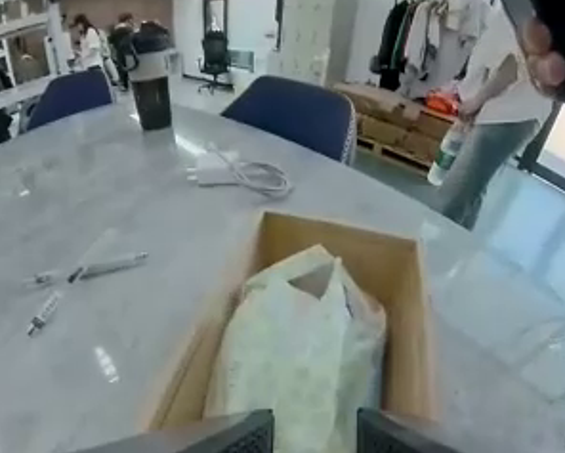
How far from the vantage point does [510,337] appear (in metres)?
0.206

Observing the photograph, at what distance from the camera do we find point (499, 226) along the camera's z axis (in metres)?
1.842

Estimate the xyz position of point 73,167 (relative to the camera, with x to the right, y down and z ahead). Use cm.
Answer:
(-36.0, -11.0, 45.3)

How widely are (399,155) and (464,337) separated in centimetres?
233.5

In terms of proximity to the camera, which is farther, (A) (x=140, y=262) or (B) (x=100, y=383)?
(A) (x=140, y=262)

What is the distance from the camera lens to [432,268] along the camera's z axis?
10.99 inches

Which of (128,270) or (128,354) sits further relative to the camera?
(128,270)

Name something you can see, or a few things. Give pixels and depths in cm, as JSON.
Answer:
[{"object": "shallow wooden holder", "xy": [411, 333], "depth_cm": 14.4}]

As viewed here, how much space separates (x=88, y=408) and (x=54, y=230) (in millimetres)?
243

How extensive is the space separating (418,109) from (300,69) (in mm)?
2170

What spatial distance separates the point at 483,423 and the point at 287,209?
0.296 m

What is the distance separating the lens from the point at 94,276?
0.835 ft

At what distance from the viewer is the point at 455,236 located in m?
0.328

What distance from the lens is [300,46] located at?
3.543 m

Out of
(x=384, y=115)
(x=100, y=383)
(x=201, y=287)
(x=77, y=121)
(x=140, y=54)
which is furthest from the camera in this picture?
(x=384, y=115)

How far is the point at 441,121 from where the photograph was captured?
194.3 cm

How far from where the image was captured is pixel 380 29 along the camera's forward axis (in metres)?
3.091

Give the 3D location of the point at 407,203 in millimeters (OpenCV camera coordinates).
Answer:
(174, -36, 382)
